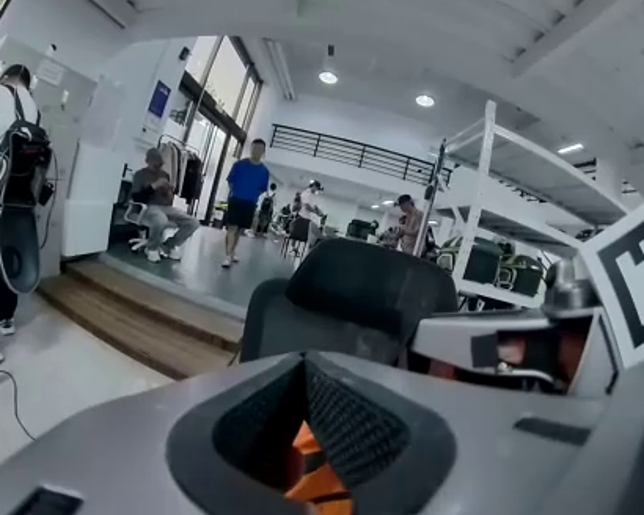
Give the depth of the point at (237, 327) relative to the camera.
1.71 m

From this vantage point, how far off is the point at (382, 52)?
1.52 m

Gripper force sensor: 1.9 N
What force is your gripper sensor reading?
My gripper force sensor reads 1.9 N.

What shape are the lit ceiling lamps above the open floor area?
The lit ceiling lamps look round.

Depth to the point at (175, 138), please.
3.15 m

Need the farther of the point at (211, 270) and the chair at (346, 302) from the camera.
the point at (211, 270)

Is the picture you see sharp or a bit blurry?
A bit blurry

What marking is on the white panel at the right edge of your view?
Thick black angular shapes

